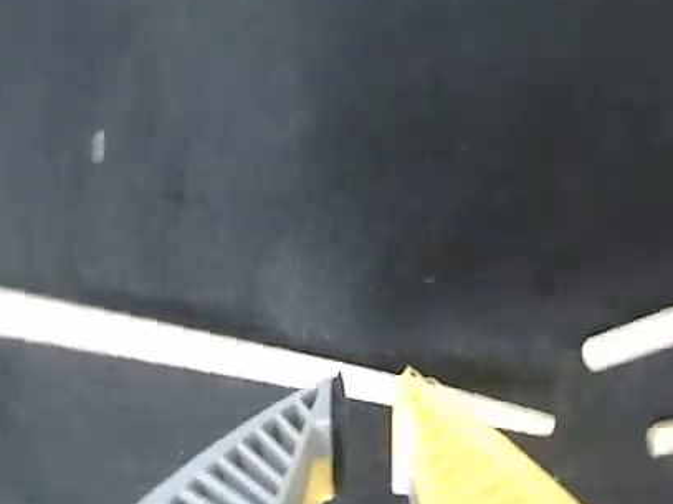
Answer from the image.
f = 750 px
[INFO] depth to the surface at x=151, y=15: 12 centimetres
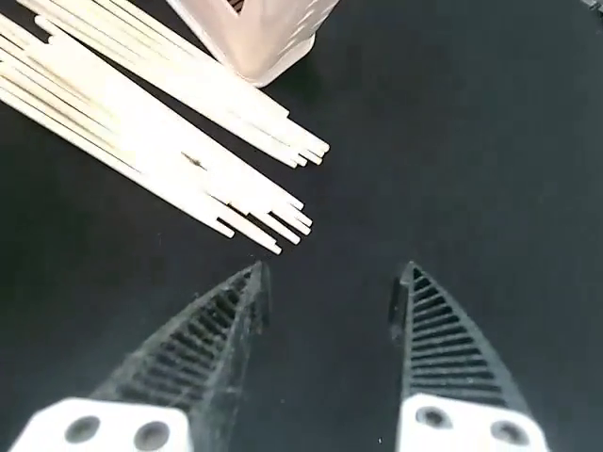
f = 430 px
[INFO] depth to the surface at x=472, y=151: 34 centimetres
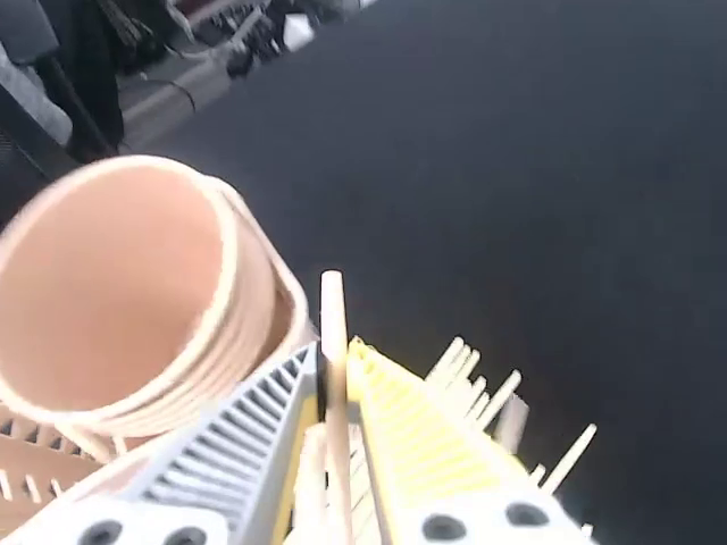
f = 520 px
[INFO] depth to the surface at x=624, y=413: 27 centimetres
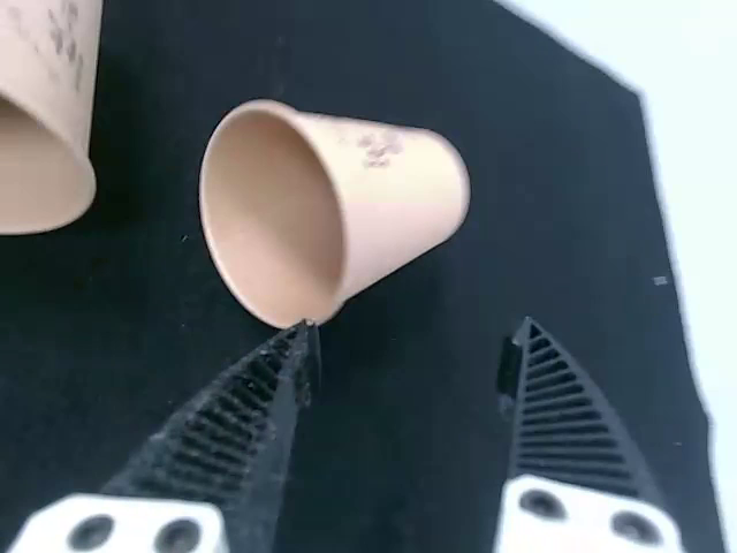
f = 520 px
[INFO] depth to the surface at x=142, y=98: 20 centimetres
